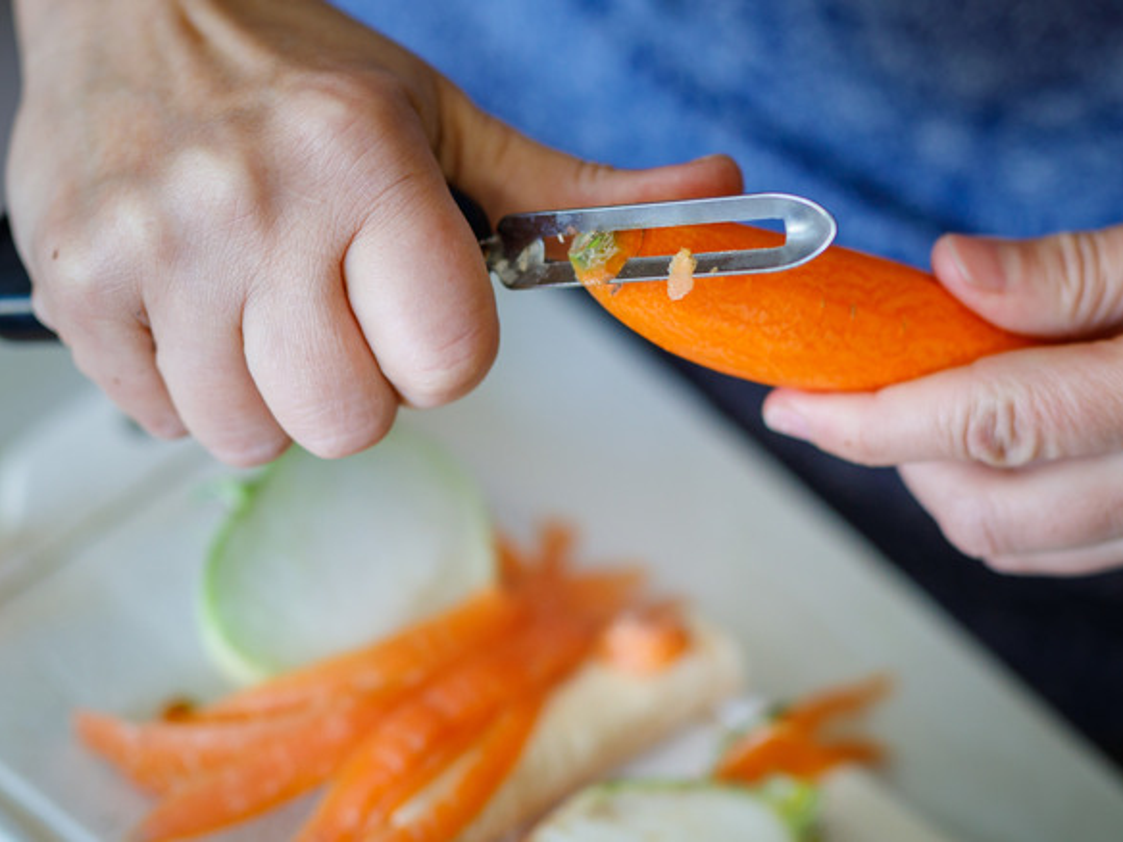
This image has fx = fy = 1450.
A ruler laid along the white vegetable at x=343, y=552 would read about eight centimetres.
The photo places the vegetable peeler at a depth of twenty-six centimetres.
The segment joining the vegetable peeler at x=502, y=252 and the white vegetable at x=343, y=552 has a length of fourteen centimetres.
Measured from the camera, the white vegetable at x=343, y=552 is thirty-seven centimetres away.
